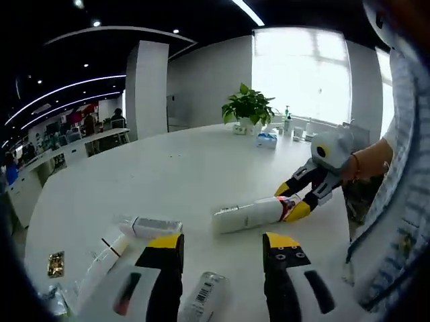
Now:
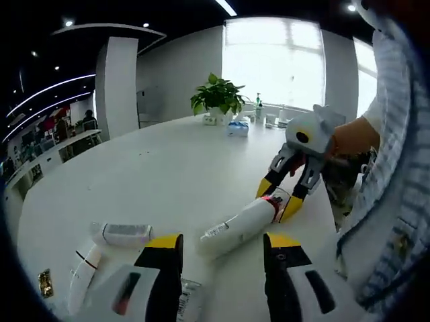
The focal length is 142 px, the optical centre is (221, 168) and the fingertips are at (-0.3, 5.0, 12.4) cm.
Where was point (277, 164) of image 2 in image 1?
[300, 173]
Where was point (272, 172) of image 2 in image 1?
[293, 179]
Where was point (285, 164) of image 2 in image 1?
[306, 174]
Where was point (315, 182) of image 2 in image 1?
[327, 193]
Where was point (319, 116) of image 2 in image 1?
[339, 133]
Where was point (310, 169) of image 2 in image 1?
[325, 182]
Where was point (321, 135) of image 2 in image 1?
[338, 152]
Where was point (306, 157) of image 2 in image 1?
[326, 173]
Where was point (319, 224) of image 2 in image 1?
[330, 233]
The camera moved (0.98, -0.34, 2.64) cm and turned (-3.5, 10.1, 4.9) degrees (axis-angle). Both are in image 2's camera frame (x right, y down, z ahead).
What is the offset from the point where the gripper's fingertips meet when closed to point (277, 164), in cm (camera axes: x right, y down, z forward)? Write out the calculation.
In image 1: (300, 173)
Lens distortion: too large to triangulate
Estimated depth ≈ 25.0 cm
Right of the camera ≈ 10.5 cm
Down from the camera ≈ -0.9 cm
Offset = (right, down, depth) - fingertips = (10.5, -0.9, 25.0) - (-0.3, 5.0, 12.4) = (10.8, -5.9, 12.6) cm
Between the fingers? no
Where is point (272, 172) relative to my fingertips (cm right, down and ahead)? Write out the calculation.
In image 1: (293, 179)
Lens distortion: small
Corrected for the turn = (293, 179) rotated by (3.5, -10.1, -4.9) degrees = (264, 165)
Shift in x = 264 - 272 = -8 px, too small to triangulate
Estimated depth ≈ 24.2 cm
Right of the camera ≈ 9.1 cm
Down from the camera ≈ 0.6 cm
Offset = (right, down, depth) - fingertips = (9.1, 0.6, 24.2) - (-0.3, 5.0, 12.4) = (9.4, -4.4, 11.8) cm
Between the fingers? no
